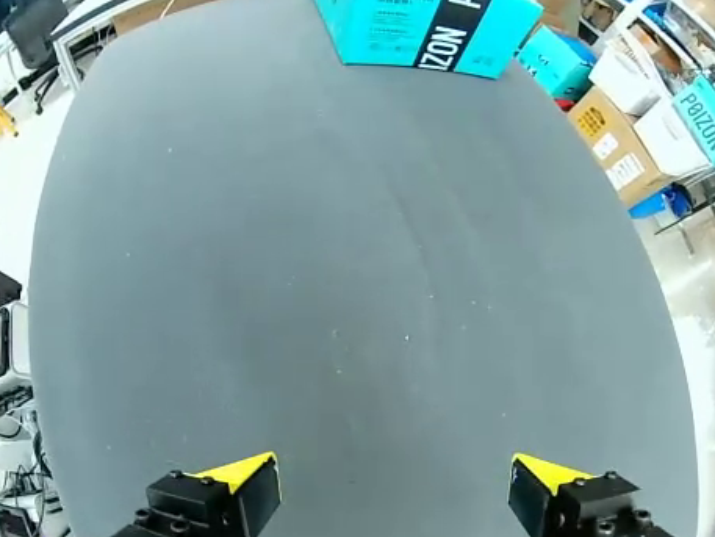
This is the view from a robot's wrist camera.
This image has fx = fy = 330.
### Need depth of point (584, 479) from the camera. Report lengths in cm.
around 5.7 cm

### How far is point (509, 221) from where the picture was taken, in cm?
around 28.3 cm

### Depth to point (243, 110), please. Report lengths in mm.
around 290 mm

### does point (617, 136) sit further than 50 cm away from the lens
yes

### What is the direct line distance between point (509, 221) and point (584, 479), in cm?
around 26.0 cm

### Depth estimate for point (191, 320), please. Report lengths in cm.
around 20.5 cm

